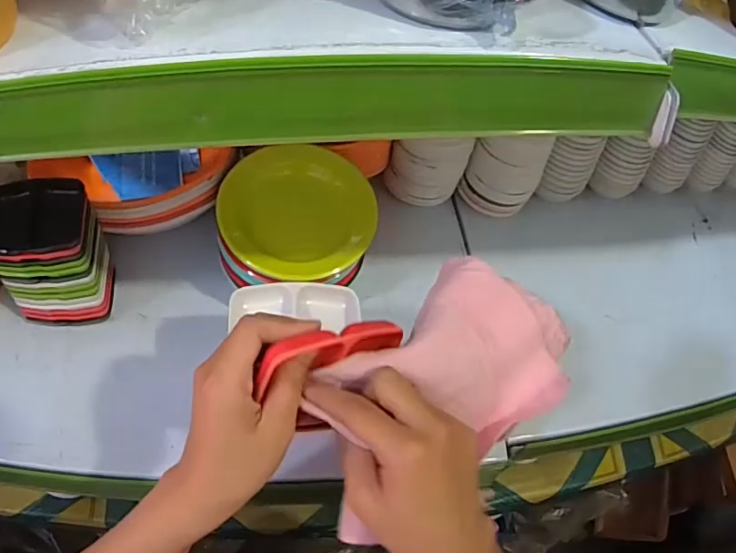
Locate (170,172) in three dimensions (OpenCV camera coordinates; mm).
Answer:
(-219, -116, 589)

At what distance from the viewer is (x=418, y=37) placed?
252 millimetres

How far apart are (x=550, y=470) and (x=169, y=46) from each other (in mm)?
628

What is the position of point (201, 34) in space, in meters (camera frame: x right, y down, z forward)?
(-0.075, -0.114, 0.237)

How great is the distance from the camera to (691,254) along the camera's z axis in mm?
696

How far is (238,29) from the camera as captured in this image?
0.241 metres

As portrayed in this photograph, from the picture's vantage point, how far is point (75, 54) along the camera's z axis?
0.221 meters

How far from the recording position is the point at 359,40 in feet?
0.799

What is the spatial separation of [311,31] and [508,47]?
0.098m

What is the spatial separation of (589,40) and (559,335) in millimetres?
225

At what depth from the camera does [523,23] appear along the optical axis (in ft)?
0.889

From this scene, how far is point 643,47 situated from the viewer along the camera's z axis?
11.03 inches

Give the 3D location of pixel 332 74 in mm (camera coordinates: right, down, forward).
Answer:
(-13, -86, 230)

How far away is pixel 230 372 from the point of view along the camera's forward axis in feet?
0.936

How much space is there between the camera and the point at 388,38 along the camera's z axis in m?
0.248
